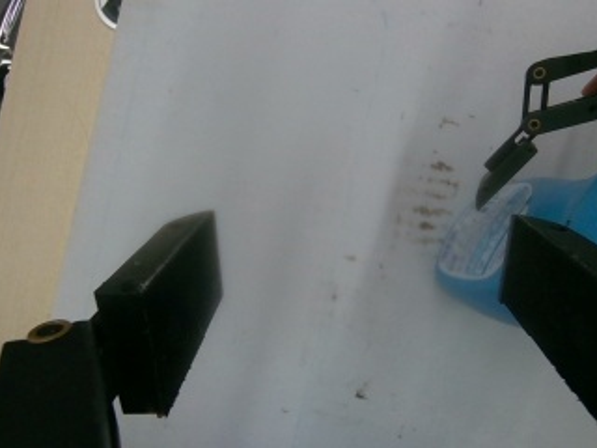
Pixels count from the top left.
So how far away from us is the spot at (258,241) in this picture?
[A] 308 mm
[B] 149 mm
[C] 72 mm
[A] 308 mm
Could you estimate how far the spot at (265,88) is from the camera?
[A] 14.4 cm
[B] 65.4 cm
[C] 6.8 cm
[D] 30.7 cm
[D] 30.7 cm
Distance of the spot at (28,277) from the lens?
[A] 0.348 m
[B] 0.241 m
[A] 0.348 m
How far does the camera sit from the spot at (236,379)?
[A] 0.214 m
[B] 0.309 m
[B] 0.309 m
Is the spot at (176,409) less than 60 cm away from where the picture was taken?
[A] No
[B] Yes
[B] Yes
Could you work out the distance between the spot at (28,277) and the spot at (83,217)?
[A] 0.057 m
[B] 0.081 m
[B] 0.081 m
